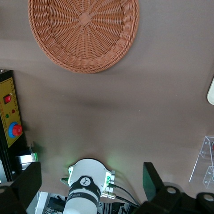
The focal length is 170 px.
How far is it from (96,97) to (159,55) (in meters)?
0.243

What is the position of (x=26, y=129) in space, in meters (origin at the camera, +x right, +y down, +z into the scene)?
(-0.326, 0.089, 0.691)

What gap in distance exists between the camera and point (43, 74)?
0.587 meters

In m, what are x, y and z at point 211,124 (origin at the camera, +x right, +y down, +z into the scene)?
(0.366, 0.062, 0.605)

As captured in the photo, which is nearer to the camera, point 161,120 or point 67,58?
point 67,58

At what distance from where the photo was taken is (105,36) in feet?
1.664

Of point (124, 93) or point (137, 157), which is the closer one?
point (124, 93)

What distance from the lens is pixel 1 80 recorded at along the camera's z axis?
1.746 ft

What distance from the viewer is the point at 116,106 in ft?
2.003

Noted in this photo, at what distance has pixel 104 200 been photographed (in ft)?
2.713

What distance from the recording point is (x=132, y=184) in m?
0.764

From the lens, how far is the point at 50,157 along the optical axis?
0.743 m

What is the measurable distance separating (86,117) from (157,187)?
54.1 centimetres

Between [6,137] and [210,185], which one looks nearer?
[6,137]

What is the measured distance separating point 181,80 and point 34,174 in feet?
1.729

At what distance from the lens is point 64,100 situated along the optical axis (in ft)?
2.037

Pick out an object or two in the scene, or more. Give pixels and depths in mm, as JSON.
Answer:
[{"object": "basket", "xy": [83, 32], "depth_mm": 510}]

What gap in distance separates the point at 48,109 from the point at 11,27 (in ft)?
0.947
